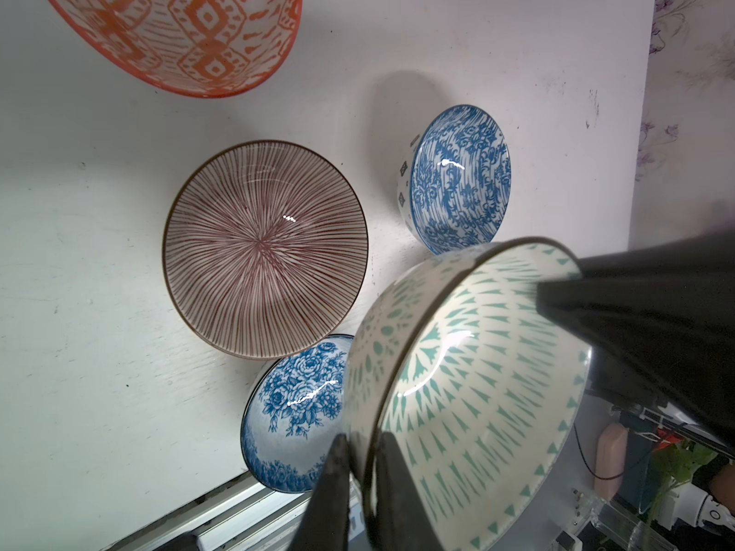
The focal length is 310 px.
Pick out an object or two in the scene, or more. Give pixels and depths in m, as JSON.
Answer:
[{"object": "pink-lined bowl", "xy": [264, 248], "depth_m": 0.213}, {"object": "green-lattice bowl", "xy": [479, 381], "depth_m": 0.158}, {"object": "orange bowl", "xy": [197, 43], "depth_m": 0.185}]

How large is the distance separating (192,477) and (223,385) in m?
0.074

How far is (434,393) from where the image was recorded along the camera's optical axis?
0.162 metres

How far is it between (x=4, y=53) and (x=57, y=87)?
2.2 cm

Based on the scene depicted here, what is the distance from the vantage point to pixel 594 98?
17.01 inches

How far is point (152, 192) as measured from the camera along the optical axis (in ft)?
0.648

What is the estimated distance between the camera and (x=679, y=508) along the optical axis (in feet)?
3.275

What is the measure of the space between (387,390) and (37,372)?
0.762 ft

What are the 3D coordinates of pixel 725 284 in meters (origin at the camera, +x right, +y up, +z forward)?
(0.103, -0.002, 0.089)

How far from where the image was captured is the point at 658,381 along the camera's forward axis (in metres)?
0.111

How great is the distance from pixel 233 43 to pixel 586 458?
2.940 ft

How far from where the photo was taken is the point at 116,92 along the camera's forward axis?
7.05 inches

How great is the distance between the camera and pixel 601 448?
27.22 inches

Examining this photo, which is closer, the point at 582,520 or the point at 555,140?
the point at 555,140

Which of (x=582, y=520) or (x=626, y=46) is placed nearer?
(x=626, y=46)

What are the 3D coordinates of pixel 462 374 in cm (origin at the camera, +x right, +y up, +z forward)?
(4.9, -4.8, 16.1)

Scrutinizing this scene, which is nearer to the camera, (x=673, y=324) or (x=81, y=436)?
(x=673, y=324)

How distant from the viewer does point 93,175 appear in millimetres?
181
